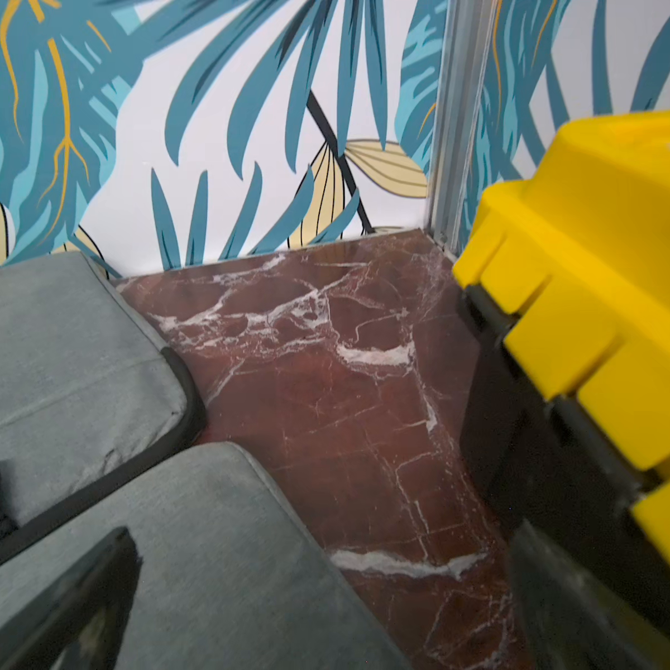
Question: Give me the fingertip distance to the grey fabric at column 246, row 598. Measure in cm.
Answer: Distance is 9.3 cm.

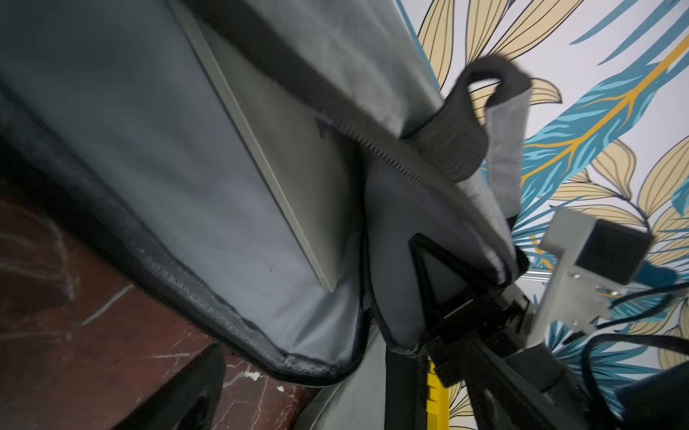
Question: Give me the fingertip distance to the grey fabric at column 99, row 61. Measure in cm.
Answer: Distance is 15.0 cm.

